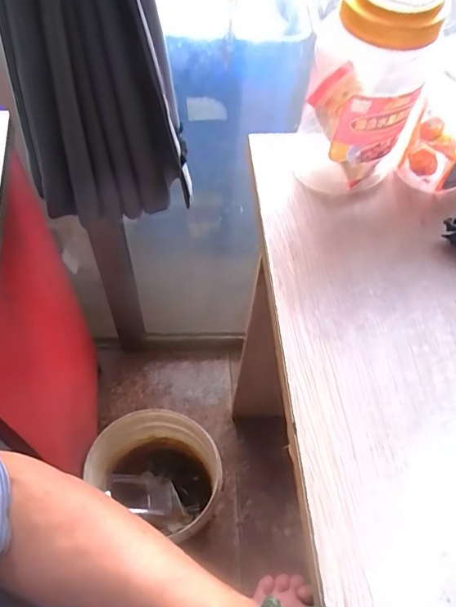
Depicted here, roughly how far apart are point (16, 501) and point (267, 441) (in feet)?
2.765

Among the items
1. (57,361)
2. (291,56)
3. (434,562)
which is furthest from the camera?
(57,361)

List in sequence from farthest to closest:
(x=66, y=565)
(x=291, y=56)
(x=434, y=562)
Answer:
(x=291, y=56)
(x=434, y=562)
(x=66, y=565)

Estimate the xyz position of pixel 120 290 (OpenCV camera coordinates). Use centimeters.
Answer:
(-27.9, -2.4, 120.1)

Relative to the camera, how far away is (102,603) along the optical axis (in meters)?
0.269

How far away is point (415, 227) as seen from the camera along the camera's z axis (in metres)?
0.499

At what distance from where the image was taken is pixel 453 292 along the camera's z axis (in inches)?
17.85

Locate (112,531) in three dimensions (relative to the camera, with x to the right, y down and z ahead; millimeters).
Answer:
(-79, 157, 287)

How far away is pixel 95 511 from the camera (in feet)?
0.982

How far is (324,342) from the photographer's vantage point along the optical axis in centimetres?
41.1

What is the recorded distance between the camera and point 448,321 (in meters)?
0.434

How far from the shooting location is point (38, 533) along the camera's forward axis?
11.29 inches

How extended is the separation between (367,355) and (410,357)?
3.9 cm

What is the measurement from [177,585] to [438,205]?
0.461 m

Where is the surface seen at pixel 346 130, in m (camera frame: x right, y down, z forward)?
(0.109, -0.153, 0.459)

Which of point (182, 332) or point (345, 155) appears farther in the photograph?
point (182, 332)

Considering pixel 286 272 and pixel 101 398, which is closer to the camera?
pixel 286 272

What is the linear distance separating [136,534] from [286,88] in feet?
3.124

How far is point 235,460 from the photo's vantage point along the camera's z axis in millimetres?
1076

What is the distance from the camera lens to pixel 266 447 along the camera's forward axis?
1073 mm

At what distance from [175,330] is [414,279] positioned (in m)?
0.838

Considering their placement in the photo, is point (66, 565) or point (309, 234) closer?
point (66, 565)

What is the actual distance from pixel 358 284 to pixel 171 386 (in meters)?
0.841
